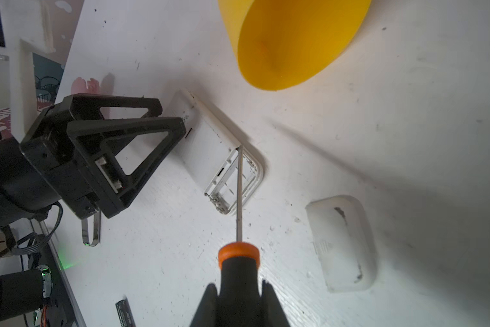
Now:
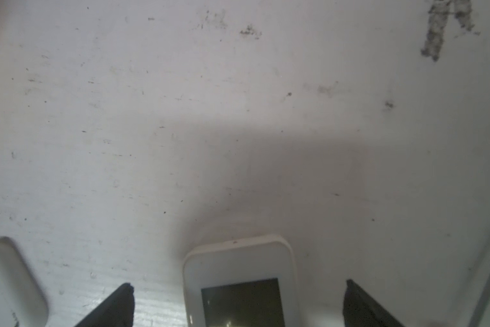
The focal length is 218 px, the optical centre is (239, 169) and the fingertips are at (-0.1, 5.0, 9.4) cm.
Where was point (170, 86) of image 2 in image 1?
out of view
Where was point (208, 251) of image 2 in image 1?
out of view
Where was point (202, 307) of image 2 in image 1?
out of view
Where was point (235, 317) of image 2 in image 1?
out of view
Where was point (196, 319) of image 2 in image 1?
out of view
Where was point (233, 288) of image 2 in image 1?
out of view
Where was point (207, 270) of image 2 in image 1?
out of view
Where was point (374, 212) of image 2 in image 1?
out of view
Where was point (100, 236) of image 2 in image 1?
[461, 230]
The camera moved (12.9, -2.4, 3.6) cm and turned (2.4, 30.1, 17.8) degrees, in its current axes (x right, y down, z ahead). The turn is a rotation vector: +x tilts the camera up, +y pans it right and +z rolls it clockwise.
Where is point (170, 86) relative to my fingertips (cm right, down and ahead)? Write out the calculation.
Same point in image 1: out of view, so can't triangulate
Depth ≈ 12.3 cm
Right of the camera ≈ -3.9 cm
Down from the camera ≈ -4.4 cm
From the fingertips = (right, down, depth) - fingertips = (-3.9, -4.4, 12.3) - (-0.1, 5.0, 9.4) = (-3.8, -9.4, 2.9) cm
Is that point where the fingertips would close? no
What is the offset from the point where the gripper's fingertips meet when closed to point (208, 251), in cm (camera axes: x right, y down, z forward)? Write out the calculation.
Same point in image 1: out of view, so can't triangulate
Depth ≈ 10.5 cm
Right of the camera ≈ -1.5 cm
Down from the camera ≈ 3.7 cm
From the fingertips = (right, down, depth) - fingertips = (-1.5, 3.7, 10.5) - (-0.1, 5.0, 9.4) = (-1.4, -1.3, 1.1) cm
Is that point where the fingertips would close? no
